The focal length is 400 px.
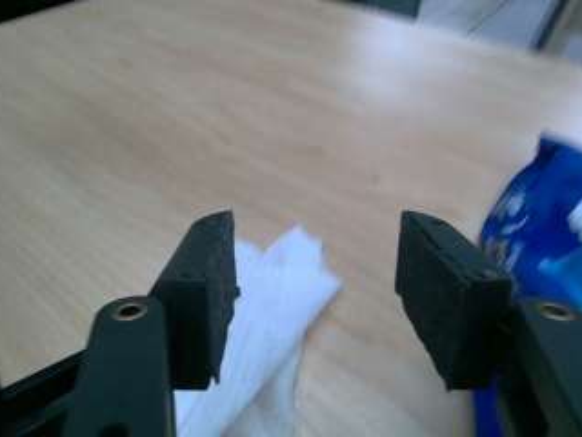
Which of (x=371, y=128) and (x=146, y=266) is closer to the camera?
(x=146, y=266)

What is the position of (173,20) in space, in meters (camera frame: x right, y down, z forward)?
(-0.122, -0.206, 0.407)

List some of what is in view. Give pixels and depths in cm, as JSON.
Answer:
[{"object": "crumpled white tissue", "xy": [264, 337], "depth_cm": 16.3}]

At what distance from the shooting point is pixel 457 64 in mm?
345

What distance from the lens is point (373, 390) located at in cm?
15.2

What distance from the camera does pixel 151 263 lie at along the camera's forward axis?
0.192 metres

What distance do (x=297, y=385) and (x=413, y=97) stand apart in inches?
9.37

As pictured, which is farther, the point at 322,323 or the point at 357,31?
the point at 357,31

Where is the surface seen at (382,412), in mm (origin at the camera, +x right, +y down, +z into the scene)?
(34, 72, 147)

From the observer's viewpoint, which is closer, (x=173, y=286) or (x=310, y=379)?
(x=173, y=286)

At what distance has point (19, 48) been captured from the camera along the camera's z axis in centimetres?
35.8

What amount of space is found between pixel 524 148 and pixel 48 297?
0.290 meters

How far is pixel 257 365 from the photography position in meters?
0.155

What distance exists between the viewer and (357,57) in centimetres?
35.2

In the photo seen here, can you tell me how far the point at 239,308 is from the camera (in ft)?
0.567

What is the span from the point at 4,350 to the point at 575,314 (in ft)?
0.636

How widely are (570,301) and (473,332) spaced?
0.095 metres

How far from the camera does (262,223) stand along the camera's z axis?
212 millimetres
